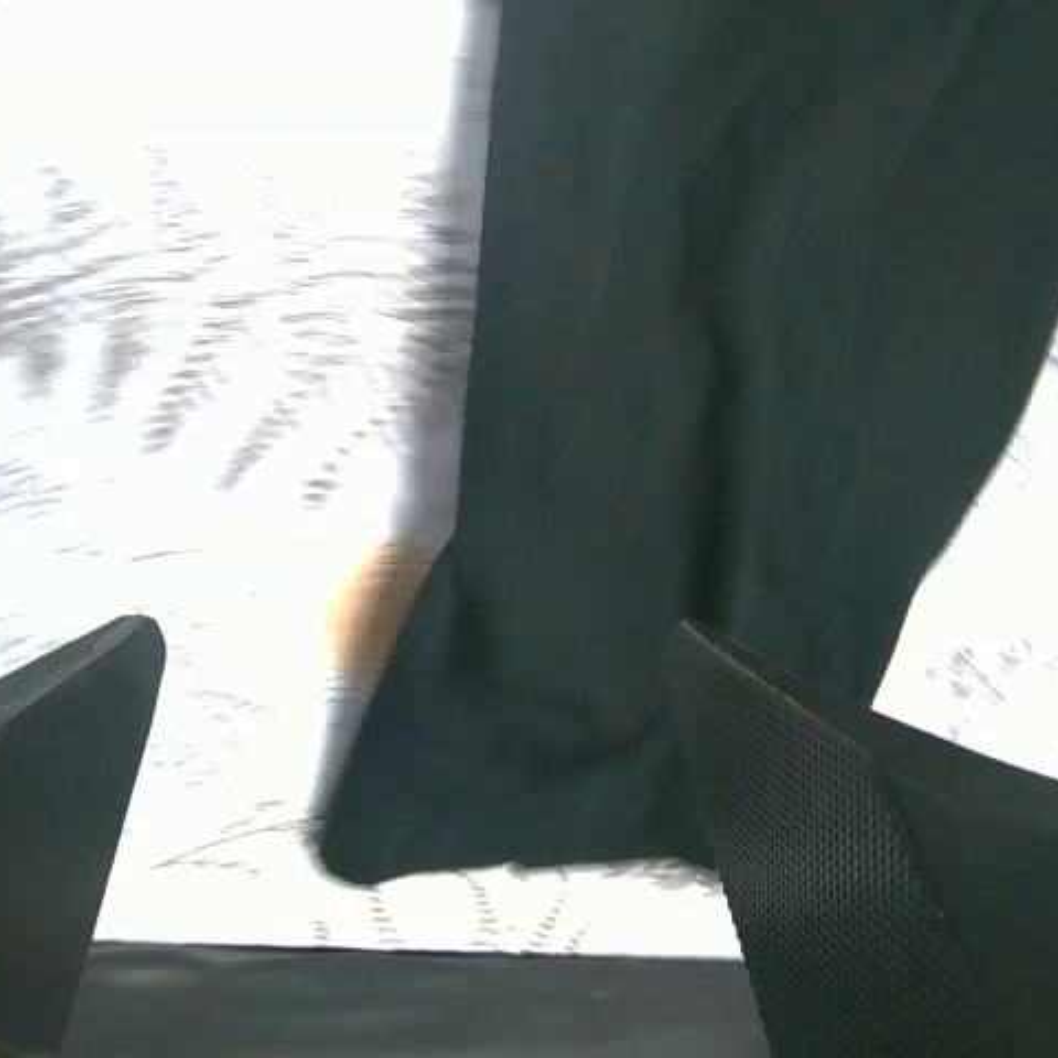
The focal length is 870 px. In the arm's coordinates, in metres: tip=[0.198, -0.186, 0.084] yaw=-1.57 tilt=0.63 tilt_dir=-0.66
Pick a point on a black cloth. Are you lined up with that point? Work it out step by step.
Black cloth: at (792, 230)
Going straight down, the gripper lands at: (294, 511)
Offset right in the picture: about 0.134 m
Offset up in the picture: about 0.062 m
Picture right, in the arm's axes = (cos(yaw), sin(yaw)) = (cos(-1.57), sin(-1.57)) = (0.001, -1.000)
Picture up, in the arm's axes = (-sin(yaw), cos(yaw)) = (1.000, 0.001)
Move = offset right * picture right + offset up * picture up = 0.134 * (0.001, -1.000) + 0.062 * (1.000, 0.001) = (0.062, -0.134) m
Goal = tip + move = (0.198, -0.186) + (0.062, -0.134) = (0.260, -0.320) m
Distance to move = sqrt(0.062^2 + (-0.134)^2) = 0.148 m
Lined up (within 0.02 m)? 0.148 >= 0.02, so no
